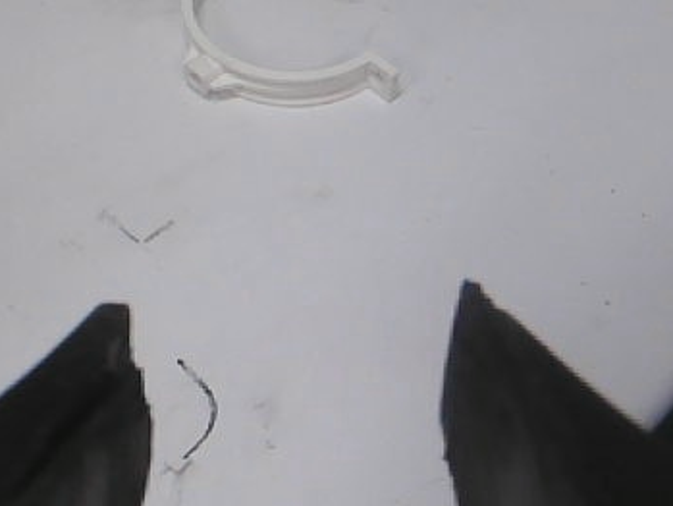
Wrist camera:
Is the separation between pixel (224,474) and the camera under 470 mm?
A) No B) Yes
B
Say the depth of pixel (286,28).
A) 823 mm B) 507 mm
B
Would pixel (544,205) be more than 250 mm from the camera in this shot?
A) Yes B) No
A
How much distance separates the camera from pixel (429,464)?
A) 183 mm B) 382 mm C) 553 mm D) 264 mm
B
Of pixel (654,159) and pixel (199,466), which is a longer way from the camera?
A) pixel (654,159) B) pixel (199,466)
A
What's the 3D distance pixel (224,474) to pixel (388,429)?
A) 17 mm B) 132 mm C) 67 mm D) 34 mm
C
